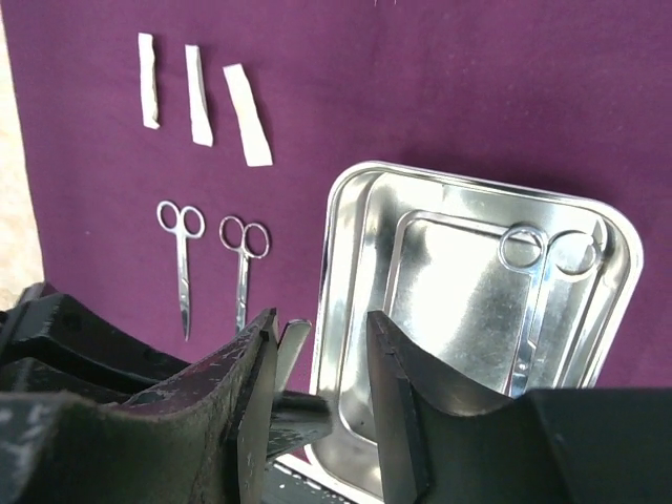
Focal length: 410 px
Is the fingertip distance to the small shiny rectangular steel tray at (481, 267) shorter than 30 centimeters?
yes
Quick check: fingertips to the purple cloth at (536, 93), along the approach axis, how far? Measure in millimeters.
Roughly 126 millimeters.
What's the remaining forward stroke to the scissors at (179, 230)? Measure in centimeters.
About 17.1 centimeters.
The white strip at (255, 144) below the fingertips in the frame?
No.
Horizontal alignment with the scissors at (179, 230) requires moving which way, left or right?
Looks like left.
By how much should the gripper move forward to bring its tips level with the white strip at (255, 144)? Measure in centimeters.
17.7 centimeters more.
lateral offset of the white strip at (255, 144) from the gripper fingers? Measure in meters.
It's 0.055 meters to the left.
